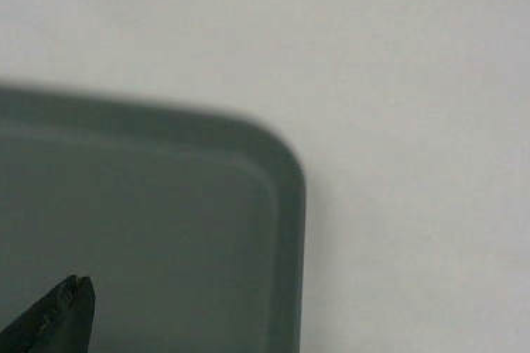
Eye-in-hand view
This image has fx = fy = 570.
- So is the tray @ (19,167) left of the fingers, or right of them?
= left
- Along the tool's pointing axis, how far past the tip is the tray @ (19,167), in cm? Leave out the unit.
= 10
